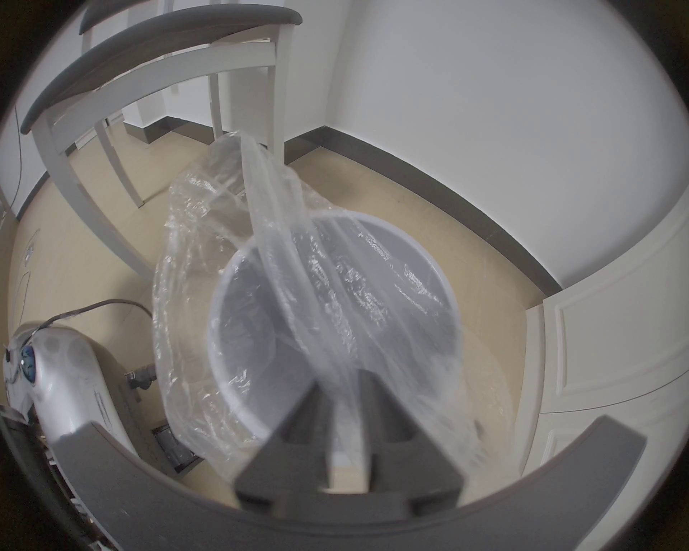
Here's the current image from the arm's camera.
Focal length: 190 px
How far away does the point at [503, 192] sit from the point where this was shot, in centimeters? 48.6 cm
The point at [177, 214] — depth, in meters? 0.391 m
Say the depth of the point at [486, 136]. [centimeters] 39.3 cm
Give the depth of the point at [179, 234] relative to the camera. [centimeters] 36.7 cm
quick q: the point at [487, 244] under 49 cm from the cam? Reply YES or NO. NO
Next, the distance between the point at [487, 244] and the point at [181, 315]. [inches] 40.0 in
